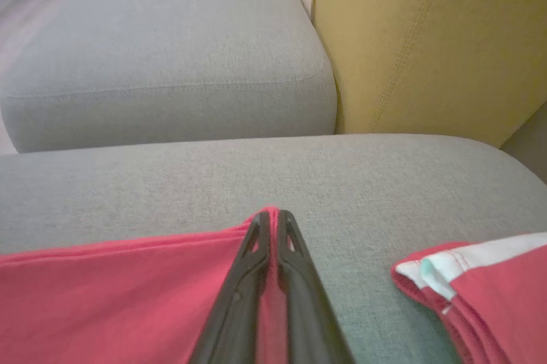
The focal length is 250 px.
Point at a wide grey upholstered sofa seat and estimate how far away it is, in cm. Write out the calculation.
Position in the image: (153, 66)
Endpoints: (8, 74), (326, 56)
Size in the image = √((326 − 8)² + (74 − 56)²) = 319 px
True size ≈ 50.5 cm
Depth = focal length × true size / size in the image = 250 × 50.5 / 319 = 39.6 cm
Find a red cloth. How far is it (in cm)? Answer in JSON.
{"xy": [509, 288], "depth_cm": 11.2}
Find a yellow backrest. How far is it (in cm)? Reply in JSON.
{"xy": [451, 61], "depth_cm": 30.7}
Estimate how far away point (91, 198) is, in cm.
20.3
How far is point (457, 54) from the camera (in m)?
0.30
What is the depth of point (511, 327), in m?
0.10
